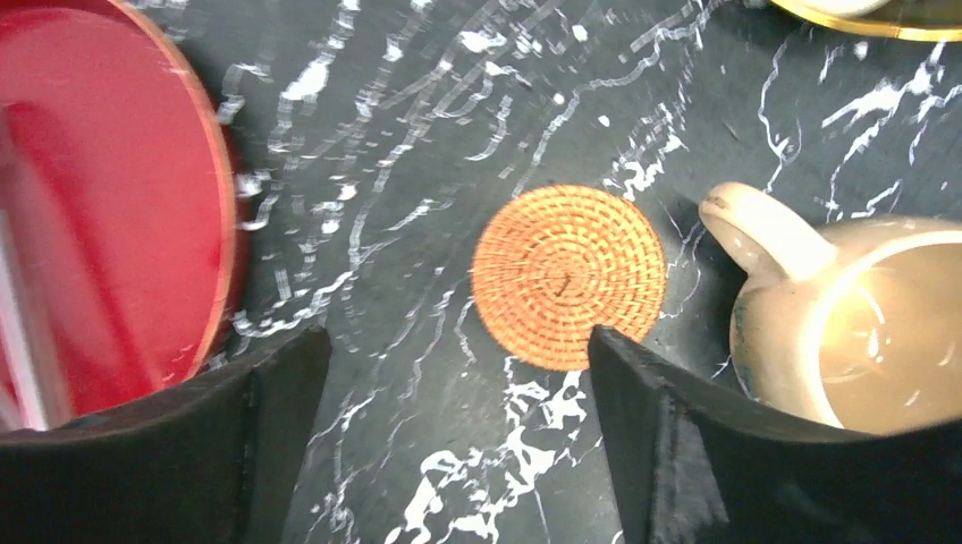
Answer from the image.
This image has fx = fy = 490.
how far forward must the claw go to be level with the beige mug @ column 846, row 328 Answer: 5 centimeters
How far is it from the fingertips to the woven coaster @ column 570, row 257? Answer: 12 centimeters
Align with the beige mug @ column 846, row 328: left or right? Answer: right
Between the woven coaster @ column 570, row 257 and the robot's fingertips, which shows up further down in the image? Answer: the robot's fingertips
